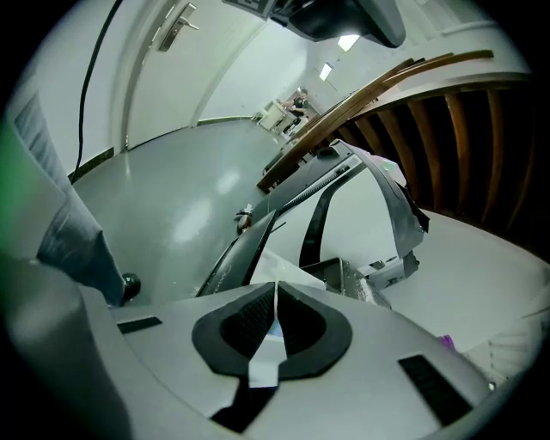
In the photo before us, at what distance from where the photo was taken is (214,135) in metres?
1.613

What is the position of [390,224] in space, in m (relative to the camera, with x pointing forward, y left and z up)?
(0.336, -0.360, -0.018)

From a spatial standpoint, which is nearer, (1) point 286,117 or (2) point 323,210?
(2) point 323,210

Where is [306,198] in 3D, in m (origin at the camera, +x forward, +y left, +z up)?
(0.601, -0.137, 0.100)

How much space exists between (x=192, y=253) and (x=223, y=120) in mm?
2488

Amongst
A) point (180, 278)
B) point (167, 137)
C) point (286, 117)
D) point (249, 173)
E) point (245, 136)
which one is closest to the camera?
point (180, 278)

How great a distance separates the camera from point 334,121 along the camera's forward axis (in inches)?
40.82

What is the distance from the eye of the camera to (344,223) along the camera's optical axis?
442 millimetres

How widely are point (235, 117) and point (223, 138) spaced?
111.0cm

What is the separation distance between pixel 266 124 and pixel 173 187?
3.646m

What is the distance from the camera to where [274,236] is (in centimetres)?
65.9

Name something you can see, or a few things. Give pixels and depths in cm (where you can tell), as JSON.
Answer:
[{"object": "drawer", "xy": [347, 276], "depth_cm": 20.4}, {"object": "thin white strip", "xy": [273, 330]}]

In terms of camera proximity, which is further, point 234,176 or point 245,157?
point 245,157

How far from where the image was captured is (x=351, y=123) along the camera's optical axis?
1.026m

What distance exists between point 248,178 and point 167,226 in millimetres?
1152

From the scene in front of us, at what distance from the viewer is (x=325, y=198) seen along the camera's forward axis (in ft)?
1.711

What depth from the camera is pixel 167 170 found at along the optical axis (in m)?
0.901

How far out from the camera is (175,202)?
0.857 m
